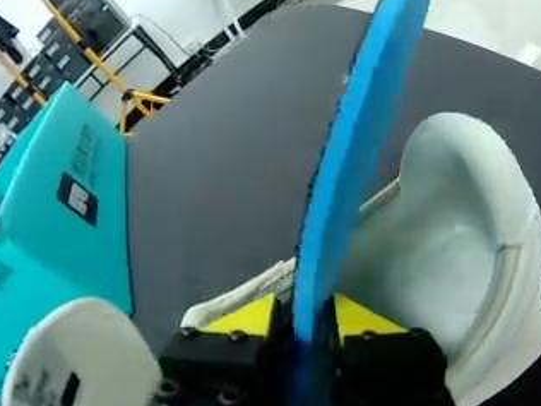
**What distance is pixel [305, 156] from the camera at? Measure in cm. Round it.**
31 cm

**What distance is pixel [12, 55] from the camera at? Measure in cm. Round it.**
183 cm

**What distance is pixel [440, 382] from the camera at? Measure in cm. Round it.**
7 cm

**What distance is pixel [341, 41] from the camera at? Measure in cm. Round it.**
40 cm

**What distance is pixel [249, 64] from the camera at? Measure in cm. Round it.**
51 cm

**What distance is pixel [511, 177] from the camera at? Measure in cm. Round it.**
9 cm

